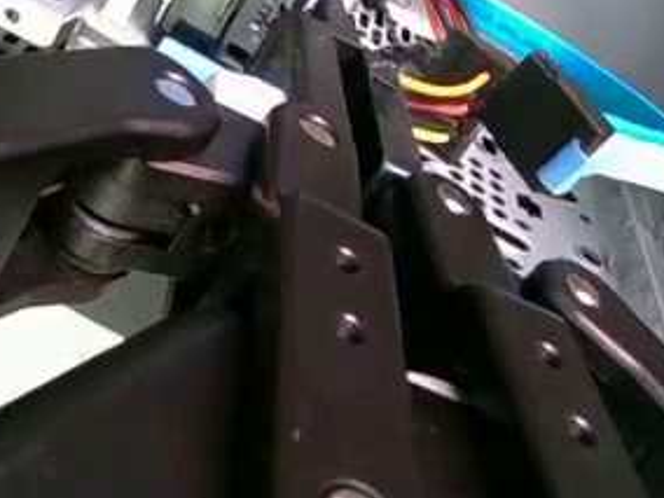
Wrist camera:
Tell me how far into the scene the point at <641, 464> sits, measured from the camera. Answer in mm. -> 111 mm
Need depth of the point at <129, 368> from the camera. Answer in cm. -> 8.0 cm
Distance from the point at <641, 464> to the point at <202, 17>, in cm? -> 11.6 cm
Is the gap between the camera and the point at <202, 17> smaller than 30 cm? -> Yep
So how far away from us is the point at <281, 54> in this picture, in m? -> 0.151 m
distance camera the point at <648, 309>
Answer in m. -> 0.252 m
